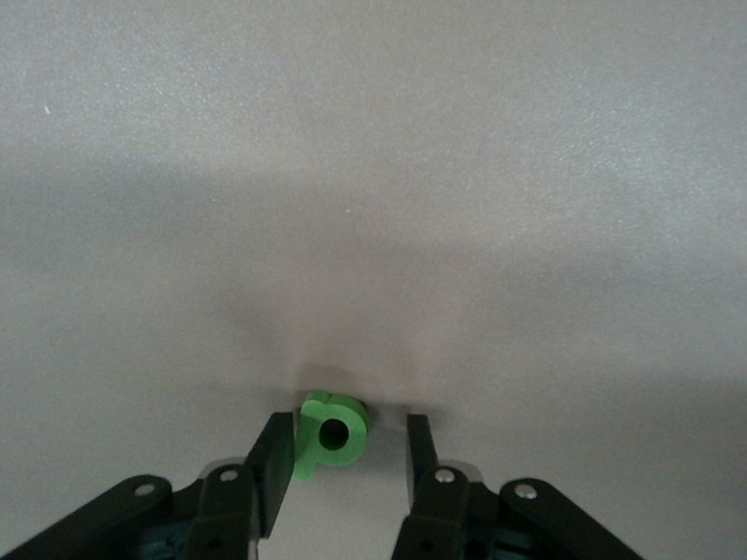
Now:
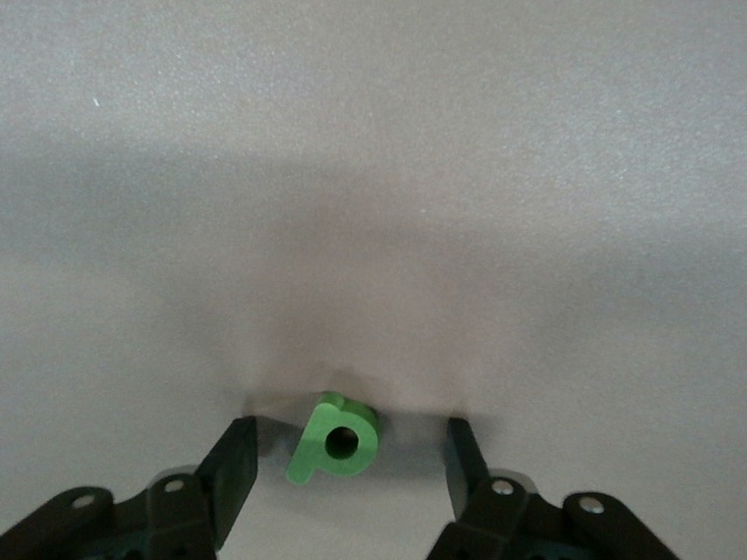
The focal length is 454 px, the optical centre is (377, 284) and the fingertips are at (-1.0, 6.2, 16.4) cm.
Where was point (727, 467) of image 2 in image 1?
[632, 446]
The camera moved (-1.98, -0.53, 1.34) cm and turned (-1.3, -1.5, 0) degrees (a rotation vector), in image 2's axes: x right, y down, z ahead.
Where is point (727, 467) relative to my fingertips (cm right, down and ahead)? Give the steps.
In image 1: (632, 446)
Lens distortion: small
Without the rotation = (632, 446) rotated by (1.3, 1.5, 0) degrees = (646, 437)
Disparity in x = 646 - 727 = -81 px
Pixels from centre = 646 - 377 = 269 px
Depth = (focal length * move right - pixels from centre * move ahead) / disparity = (454 * (-1.98) - 269 * 1.34) / (-81) = (-898.92 - 360.46) / (-81) = -1259.38 / (-81) = 15.5 cm
Right of the camera ≈ 12.1 cm
Down from the camera ≈ 6.3 cm
From the fingertips = (right, down, depth) - fingertips = (12.1, 6.3, 15.5) - (-1.0, 6.2, 16.4) = (13.1, 0.1, -0.9) cm
Between the fingers? no
